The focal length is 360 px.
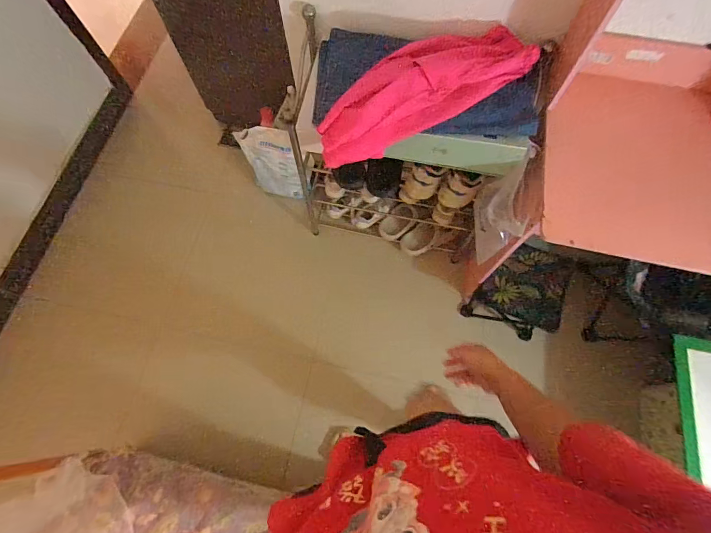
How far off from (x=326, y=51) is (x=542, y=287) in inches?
38.03

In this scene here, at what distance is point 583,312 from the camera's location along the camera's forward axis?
1251 mm

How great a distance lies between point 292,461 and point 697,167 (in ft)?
4.681

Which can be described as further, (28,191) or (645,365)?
(28,191)

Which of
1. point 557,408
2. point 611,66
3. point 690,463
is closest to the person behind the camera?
point 690,463

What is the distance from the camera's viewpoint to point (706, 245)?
37.61 inches

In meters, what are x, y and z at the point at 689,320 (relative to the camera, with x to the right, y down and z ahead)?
(0.962, 0.154, 1.055)

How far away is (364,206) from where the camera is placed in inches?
53.58

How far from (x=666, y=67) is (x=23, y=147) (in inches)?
80.21

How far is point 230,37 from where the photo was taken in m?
1.166

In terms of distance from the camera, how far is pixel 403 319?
1.480 metres

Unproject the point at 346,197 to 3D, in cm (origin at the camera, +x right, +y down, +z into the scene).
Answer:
(-3.4, -26.5, 135.4)

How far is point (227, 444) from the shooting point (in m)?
1.281

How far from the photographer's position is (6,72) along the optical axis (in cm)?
118.9

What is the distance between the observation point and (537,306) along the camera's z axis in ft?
4.025

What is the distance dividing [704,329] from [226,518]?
1.371 m

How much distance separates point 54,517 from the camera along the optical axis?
803mm

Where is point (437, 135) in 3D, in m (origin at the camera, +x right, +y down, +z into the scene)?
(0.174, -0.282, 0.764)

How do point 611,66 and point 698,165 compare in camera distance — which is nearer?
point 698,165

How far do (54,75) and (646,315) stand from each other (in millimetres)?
2218

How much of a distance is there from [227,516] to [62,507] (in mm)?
360

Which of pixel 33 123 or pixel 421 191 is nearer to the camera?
pixel 421 191

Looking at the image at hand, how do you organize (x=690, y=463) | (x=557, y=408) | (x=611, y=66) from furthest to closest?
(x=557, y=408)
(x=611, y=66)
(x=690, y=463)
